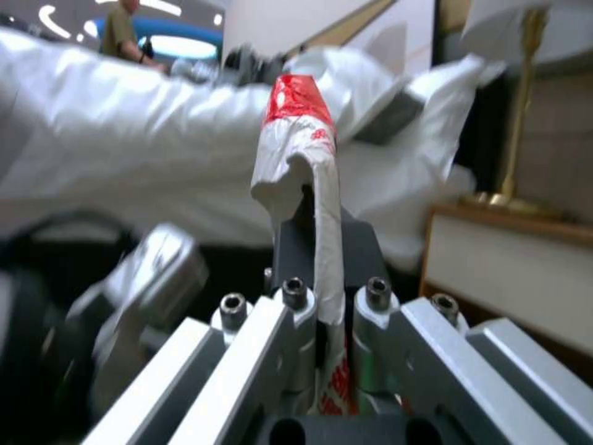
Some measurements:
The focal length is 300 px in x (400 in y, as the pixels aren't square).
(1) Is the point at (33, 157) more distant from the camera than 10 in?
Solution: Yes
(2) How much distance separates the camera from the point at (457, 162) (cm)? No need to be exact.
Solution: 98 cm
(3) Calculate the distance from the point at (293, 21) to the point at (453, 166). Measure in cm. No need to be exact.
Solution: 168 cm
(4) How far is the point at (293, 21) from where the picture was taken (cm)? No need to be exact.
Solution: 216 cm
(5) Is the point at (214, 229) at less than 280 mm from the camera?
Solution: No
